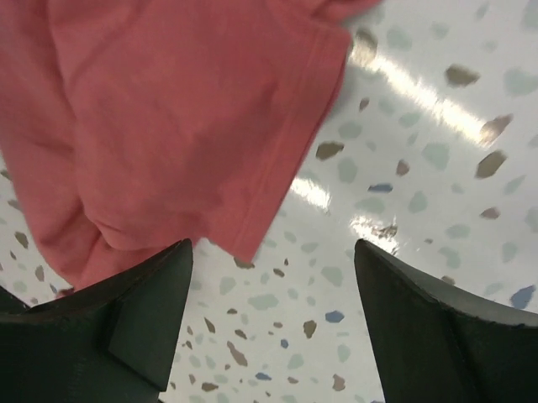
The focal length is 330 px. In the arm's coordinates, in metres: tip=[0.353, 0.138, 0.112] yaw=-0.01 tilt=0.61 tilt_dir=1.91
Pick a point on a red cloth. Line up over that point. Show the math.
Red cloth: at (160, 119)
Spot straight below the gripper: (307, 187)
Error right in the picture ≈ -0.084 m
Error up in the picture ≈ 0.052 m
Picture right, in the arm's axes = (cos(yaw), sin(yaw)) = (cos(-0.01), sin(-0.01)) = (1.000, -0.010)
Picture up, in the arm's axes = (-sin(yaw), cos(yaw)) = (0.010, 1.000)
Move = error right × picture right + error up × picture up = -0.084 × (1.000, -0.010) + 0.052 × (0.010, 1.000) = (-0.083, 0.053) m
New position = tip + move = (0.353, 0.138) + (-0.083, 0.053) = (0.270, 0.191) m
Length of the move = √((-0.083)² + 0.053²) = 0.098 m
Lined up to begin with (within 0.02 m)? 0.098 ≥ 0.02, so no
